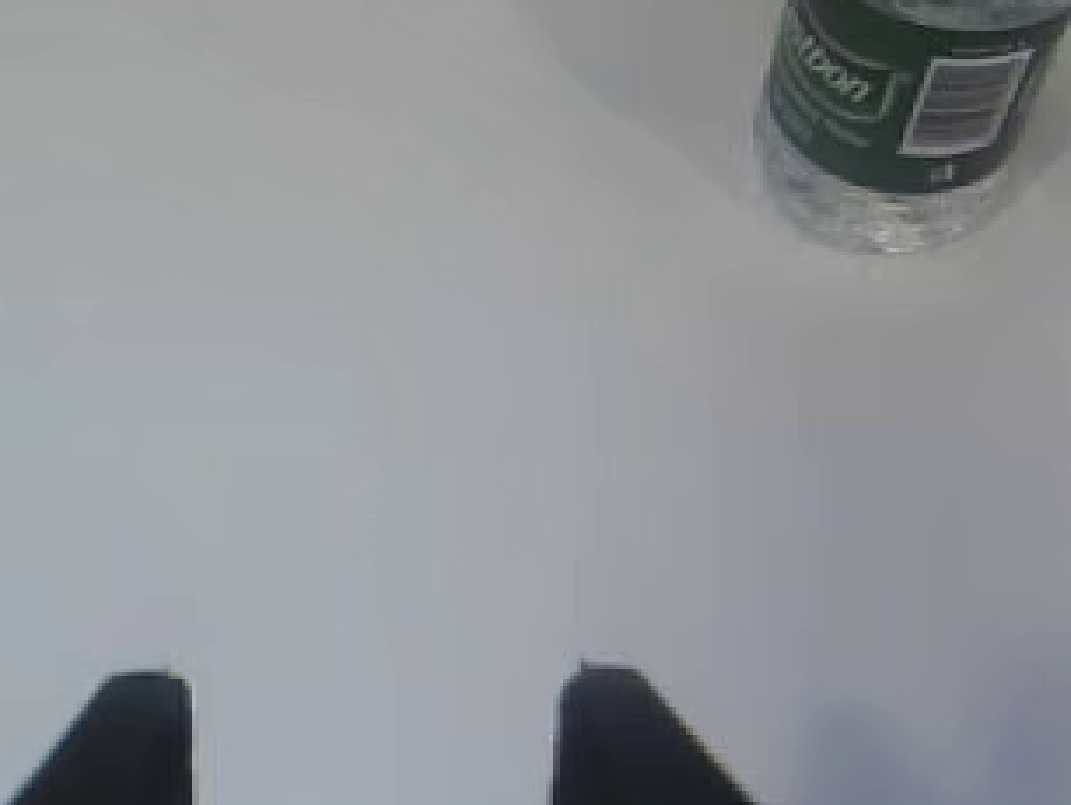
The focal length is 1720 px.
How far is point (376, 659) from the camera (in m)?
0.361
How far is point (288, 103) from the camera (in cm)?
44.5
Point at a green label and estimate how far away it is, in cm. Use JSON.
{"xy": [904, 85], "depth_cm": 36.0}
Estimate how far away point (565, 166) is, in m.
0.430
